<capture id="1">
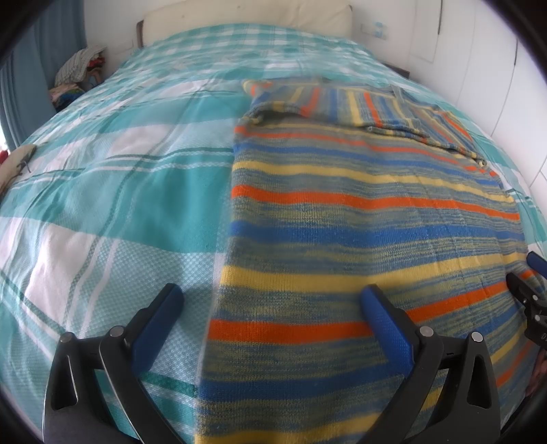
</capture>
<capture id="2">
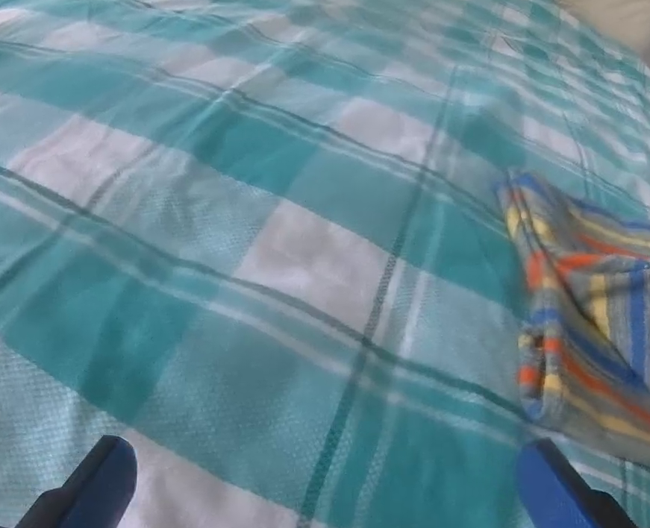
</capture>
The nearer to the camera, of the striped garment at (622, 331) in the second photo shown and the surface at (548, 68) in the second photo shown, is the striped garment at (622, 331) in the second photo shown.
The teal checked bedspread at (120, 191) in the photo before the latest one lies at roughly 0.140 metres from the camera.
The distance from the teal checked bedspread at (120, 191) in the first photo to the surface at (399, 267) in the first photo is 0.204 metres.
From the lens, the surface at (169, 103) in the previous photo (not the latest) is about 0.250 metres away.
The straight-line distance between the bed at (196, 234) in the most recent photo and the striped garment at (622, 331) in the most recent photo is 0.272 metres.
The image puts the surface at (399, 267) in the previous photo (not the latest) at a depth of 0.098 metres.
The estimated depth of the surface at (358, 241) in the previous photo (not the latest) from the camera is 0.108 metres.
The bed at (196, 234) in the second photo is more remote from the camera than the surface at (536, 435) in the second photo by 0.037 metres.
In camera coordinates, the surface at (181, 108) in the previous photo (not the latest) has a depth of 0.238 metres.
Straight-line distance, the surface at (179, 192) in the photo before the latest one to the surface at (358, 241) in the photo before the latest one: 0.120 metres.
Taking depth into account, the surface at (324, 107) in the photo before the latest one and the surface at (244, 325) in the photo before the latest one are 0.248 metres apart.
